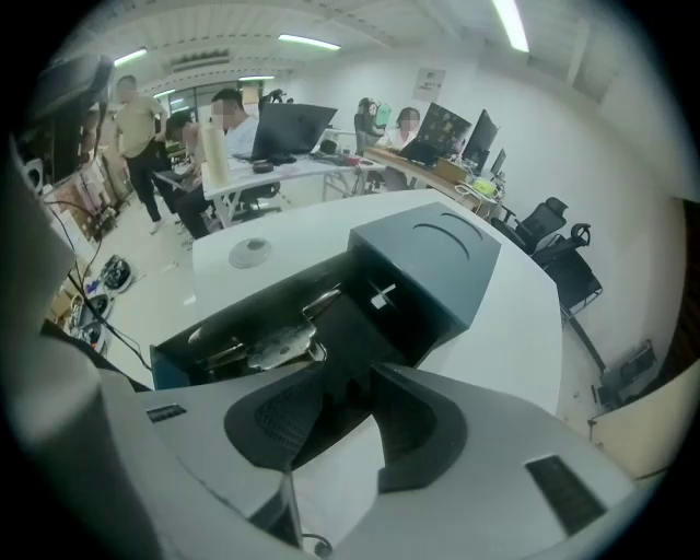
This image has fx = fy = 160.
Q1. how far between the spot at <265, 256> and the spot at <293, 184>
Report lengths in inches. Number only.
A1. 95.2

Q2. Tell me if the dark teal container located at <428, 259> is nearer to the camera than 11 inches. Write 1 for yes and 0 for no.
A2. 1

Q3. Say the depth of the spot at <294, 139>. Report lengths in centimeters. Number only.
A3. 64.7

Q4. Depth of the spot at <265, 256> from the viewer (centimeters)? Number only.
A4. 25.2

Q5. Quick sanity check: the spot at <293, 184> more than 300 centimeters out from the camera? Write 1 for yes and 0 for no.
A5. 0

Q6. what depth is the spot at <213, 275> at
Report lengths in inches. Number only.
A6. 8.5

